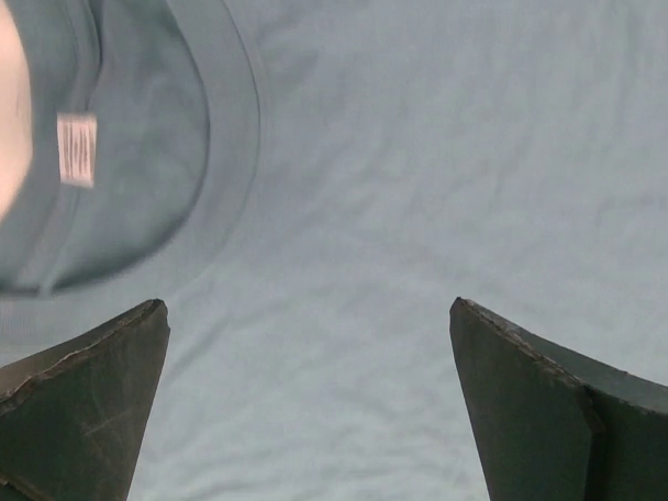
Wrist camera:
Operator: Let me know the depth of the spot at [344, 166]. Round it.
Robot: 24 centimeters.
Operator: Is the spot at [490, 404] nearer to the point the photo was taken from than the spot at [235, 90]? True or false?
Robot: True.
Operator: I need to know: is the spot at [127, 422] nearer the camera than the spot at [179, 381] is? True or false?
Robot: True.
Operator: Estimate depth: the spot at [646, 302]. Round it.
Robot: 34 centimeters.
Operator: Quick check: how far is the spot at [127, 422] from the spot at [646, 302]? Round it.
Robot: 35 centimeters.
